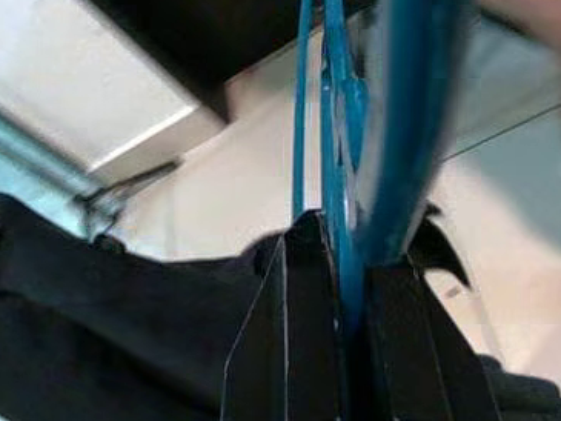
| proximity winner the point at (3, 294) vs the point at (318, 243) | The point at (318, 243). |
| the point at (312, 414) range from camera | 6.8 cm. |
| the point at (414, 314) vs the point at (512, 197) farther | The point at (512, 197). |
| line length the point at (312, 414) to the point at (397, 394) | 0.9 cm. |
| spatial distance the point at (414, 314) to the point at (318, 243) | 1.7 cm. |
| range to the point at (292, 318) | 7.7 cm. |
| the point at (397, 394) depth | 6.9 cm. |
